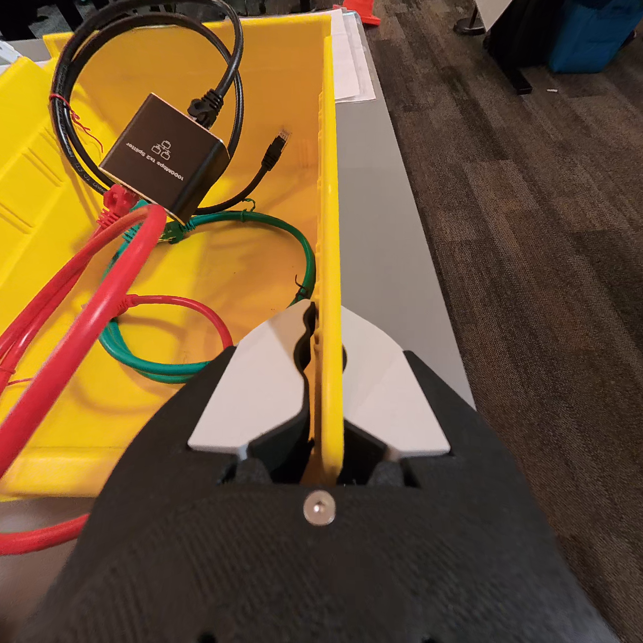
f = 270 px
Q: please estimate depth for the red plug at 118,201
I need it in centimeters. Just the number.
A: 16.0
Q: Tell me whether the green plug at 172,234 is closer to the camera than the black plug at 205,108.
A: no
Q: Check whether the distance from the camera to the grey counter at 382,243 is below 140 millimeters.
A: no
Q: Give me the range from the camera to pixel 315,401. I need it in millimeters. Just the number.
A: 97
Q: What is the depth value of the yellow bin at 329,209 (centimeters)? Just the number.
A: 11.2
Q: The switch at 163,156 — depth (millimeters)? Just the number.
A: 153
